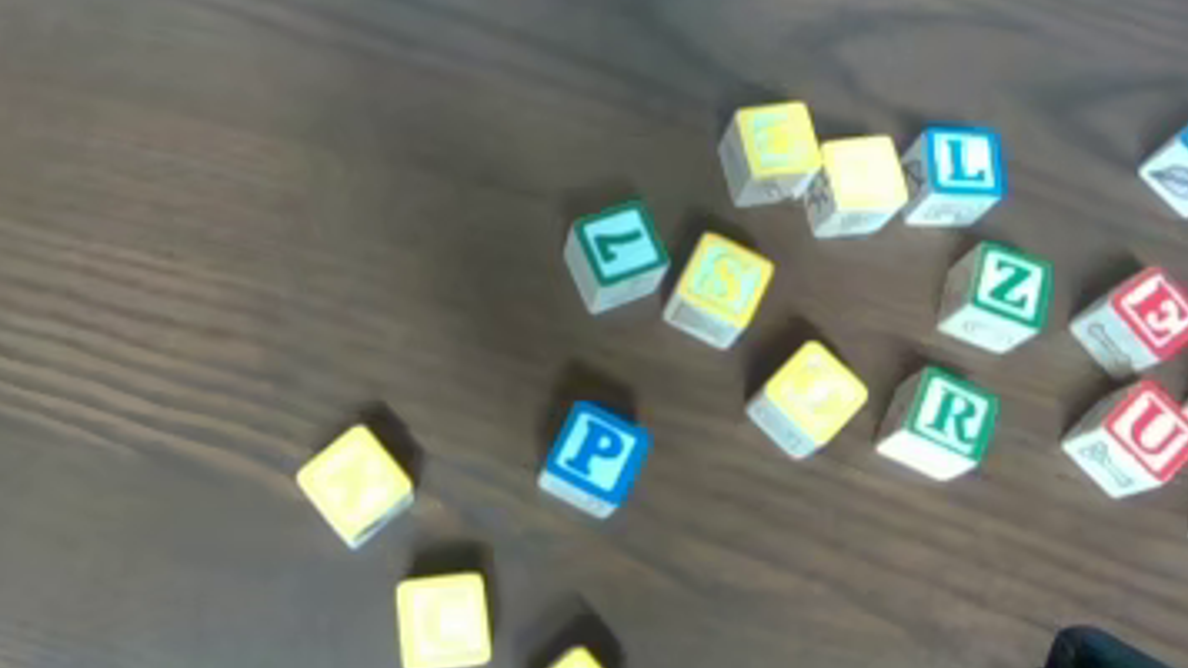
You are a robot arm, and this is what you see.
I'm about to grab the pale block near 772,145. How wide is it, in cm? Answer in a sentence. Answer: Width-wise, the pale block near 772,145 comes in at 4.0 centimetres.
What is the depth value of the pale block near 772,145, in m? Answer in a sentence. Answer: The pale block near 772,145 has a depth from the camera of 0.438 metres.
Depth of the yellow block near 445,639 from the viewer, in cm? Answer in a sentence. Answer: The yellow block near 445,639 appears at a camera distance of 36.9 centimetres.
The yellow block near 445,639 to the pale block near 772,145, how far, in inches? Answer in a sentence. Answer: The pale block near 772,145 lies at a distance from the yellow block near 445,639 of about 9.1 inches.
